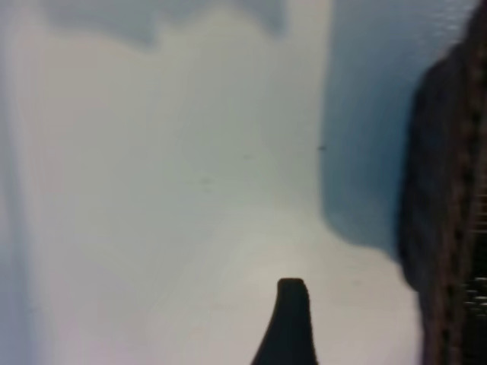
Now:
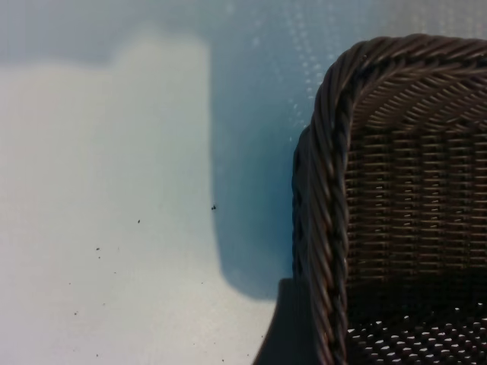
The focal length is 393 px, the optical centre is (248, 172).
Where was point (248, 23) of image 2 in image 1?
out of view
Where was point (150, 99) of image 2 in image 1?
[260, 40]
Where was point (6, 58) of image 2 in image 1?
out of view
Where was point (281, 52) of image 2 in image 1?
out of view
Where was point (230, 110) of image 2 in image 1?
[343, 52]
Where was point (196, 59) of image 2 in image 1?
out of view
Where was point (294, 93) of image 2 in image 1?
[417, 32]
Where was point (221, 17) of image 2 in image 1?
out of view
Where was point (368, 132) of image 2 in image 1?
out of view
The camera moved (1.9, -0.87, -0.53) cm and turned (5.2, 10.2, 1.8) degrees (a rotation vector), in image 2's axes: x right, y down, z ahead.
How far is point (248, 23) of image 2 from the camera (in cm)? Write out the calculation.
Same point in image 1: out of view, so can't triangulate
Depth ≈ 20.8 cm
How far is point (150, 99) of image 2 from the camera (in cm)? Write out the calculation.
Same point in image 1: (260, 40)
Lens distortion: small
Without the rotation = (260, 40) rotated by (-5.2, -10.2, -1.8) degrees = (187, 78)
Parallax in x = 187 − 150 = 37 px
Pixels from centre = 187 − 248 = -61 px
Depth = (focal length × move right − pixels from centre × move ahead) ÷ parallax = (393 × 1.9 − (-61) × (-0.53)) ÷ 37 = (746.7 − 32.33) ÷ 37 = 714.37 ÷ 37 = 19.3 cm
